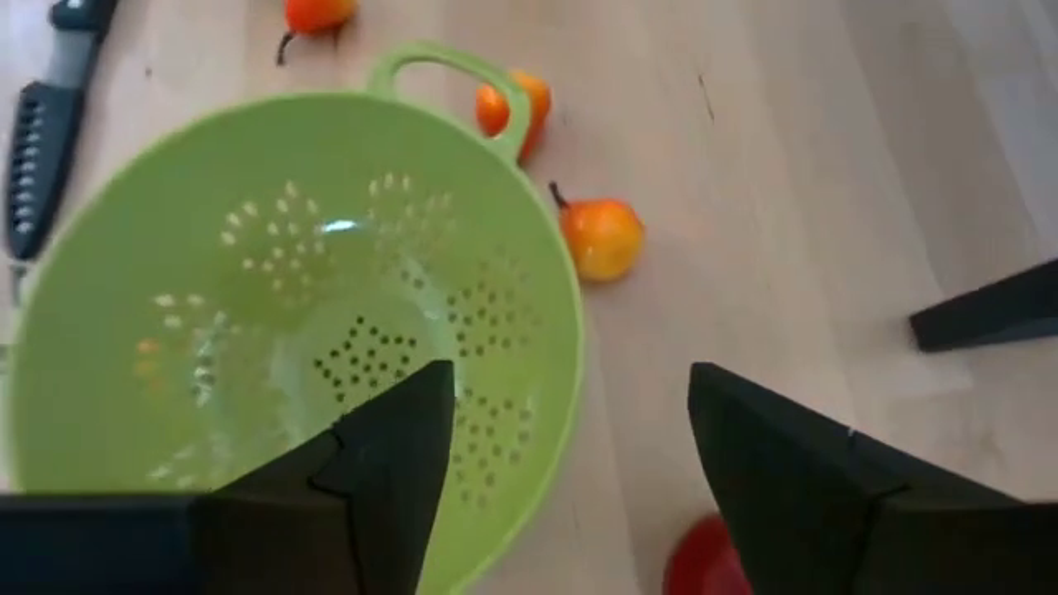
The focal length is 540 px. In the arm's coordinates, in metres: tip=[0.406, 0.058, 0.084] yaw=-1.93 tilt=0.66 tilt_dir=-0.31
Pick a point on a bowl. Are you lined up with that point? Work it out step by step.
Bowl: at (298, 331)
Spot straight below the gripper: (571, 401)
Error right in the image ≈ -0.099 m
Error up in the image ≈ 0.032 m
Image right, in the arm's axes = (cos(yaw), sin(yaw)) = (cos(-1.93), sin(-1.93)) = (-0.352, -0.936)
Image up, in the arm's axes = (-sin(yaw), cos(yaw)) = (0.936, -0.352)
Move = error right × image right + error up × image up = -0.099 × (-0.352, -0.936) + 0.032 × (0.936, -0.352) = (0.065, 0.081) m
Goal = tip + move = (0.406, 0.058) + (0.065, 0.081) = (0.471, 0.139) m
Distance to move = √(0.065² + 0.081²) = 0.104 m
Lined up (within 0.02 m)? 0.104 ≥ 0.02, so no
